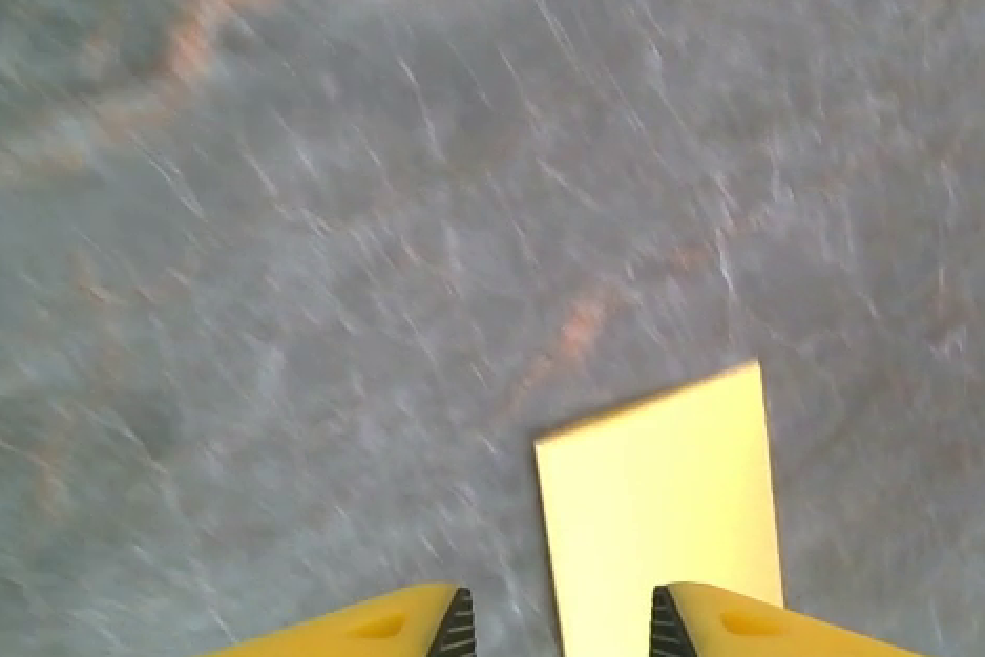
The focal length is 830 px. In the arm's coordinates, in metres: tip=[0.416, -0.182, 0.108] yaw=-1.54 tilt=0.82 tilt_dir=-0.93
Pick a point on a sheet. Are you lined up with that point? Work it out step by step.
Sheet: pixel (656, 511)
Going straight down, the gripper lands at: (256, 482)
Error right in the image: about 0.114 m
Error up in the image: about -0.027 m
Image right, in the arm's axes = (cos(yaw), sin(yaw)) = (cos(-1.54), sin(-1.54)) = (0.031, -1.000)
Image up, in the arm's axes = (-sin(yaw), cos(yaw)) = (1.000, 0.031)
Move = error right * image right + error up * image up = 0.114 * (0.031, -1.000) + (-0.027) * (1.000, 0.031) = (-0.023, -0.115) m
New position = tip + move = (0.416, -0.182) + (-0.023, -0.115) = (0.393, -0.297) m
Distance to move = sqrt((-0.023)^2 + (-0.115)^2) = 0.117 m
Lined up (within 0.02 m)? 0.117 >= 0.02, so no
